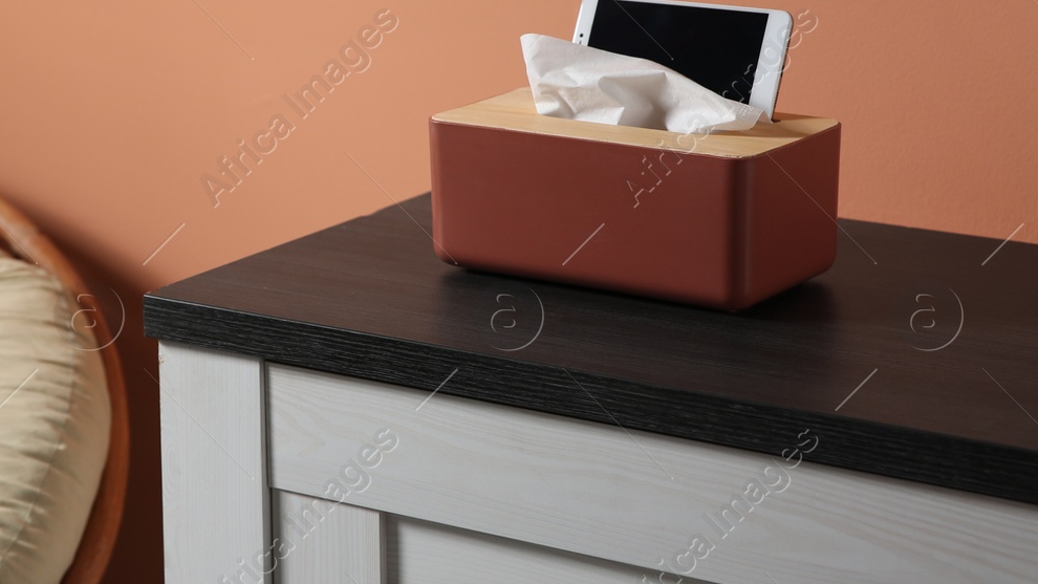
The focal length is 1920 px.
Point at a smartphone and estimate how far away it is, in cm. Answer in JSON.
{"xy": [695, 42], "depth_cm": 122.2}
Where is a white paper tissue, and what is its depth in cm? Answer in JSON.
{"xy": [625, 91], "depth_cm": 116.5}
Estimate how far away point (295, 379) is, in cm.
112.3
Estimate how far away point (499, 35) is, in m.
1.617
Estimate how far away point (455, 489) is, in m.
1.078
